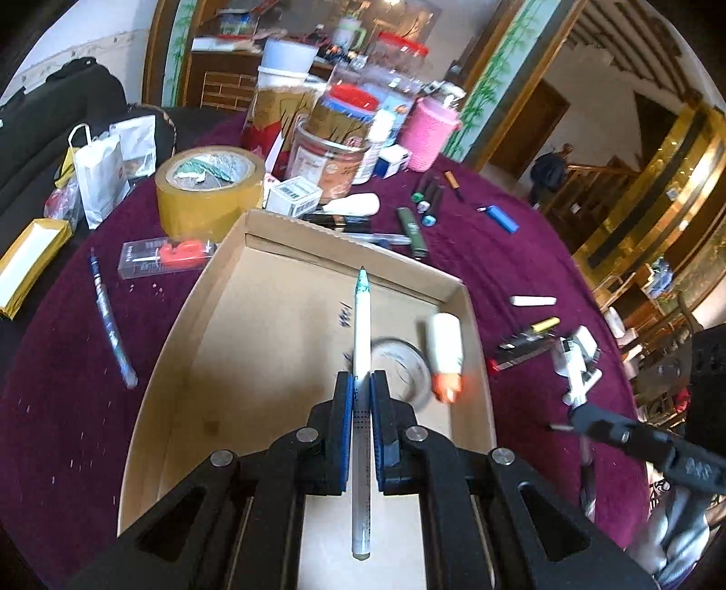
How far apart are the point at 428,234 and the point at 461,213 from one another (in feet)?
0.460

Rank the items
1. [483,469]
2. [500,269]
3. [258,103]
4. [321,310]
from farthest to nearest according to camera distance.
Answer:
[500,269]
[258,103]
[321,310]
[483,469]

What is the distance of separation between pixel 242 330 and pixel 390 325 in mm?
117

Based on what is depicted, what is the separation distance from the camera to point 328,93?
0.689ft

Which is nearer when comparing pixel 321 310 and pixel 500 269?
pixel 321 310

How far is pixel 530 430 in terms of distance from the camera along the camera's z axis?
21.9 centimetres

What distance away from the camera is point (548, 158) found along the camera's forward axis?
228.5cm

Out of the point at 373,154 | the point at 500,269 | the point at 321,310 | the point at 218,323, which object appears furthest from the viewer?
the point at 500,269

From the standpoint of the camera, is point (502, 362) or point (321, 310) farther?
point (502, 362)

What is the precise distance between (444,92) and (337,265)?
386mm

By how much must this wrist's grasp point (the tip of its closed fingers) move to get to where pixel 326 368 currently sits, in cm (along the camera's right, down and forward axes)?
(-2.4, 0.8, 5.6)

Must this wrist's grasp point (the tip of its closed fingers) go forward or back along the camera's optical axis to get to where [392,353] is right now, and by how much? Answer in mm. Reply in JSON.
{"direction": "forward", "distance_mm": 70}

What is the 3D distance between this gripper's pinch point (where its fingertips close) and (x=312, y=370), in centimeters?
6.1

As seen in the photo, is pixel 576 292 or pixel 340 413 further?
pixel 576 292

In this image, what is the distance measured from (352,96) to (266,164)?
0.130 meters

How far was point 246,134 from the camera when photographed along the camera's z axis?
0.293 meters

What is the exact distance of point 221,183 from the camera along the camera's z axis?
0.763 feet

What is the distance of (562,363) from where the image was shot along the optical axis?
28.0 cm

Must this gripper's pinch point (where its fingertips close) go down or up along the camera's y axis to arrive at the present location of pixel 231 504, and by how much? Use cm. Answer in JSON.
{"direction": "down", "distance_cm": 1.8}

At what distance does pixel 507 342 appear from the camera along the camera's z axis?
10.74 inches

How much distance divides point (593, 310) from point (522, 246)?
24.9cm

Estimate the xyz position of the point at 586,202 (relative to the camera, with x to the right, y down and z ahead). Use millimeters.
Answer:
(2808, -1290, 2468)

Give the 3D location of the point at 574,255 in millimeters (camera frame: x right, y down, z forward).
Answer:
(1866, -438, 1892)

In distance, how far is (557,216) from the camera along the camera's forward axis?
2719mm

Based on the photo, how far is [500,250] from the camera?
1.363 feet

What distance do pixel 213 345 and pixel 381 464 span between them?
0.143 m

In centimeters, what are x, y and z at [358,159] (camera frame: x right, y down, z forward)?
(-0.3, -15.2, 26.5)
